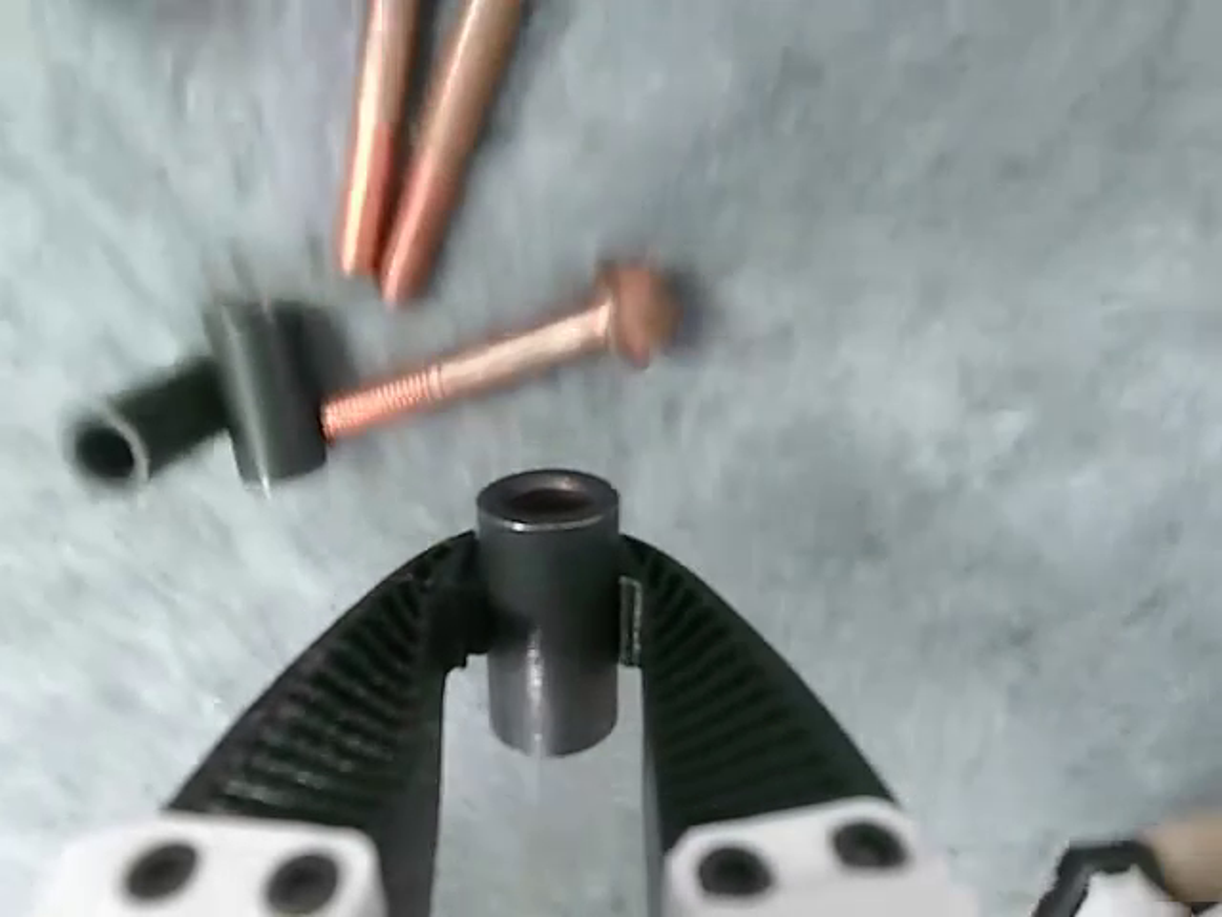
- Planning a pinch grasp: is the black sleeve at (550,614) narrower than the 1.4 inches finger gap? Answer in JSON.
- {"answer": true}
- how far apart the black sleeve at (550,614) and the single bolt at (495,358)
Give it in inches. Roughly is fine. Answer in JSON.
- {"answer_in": 2}
